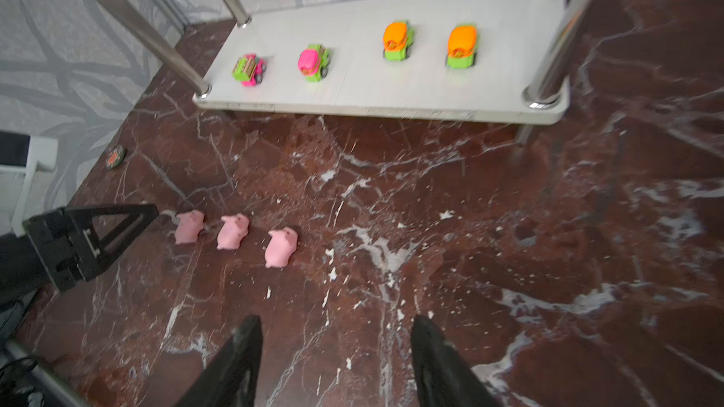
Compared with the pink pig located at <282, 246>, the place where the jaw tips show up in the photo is lower.
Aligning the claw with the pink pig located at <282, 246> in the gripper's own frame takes 2.2 in left and 5.2 in down.
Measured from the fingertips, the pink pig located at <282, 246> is 9.4 in away.
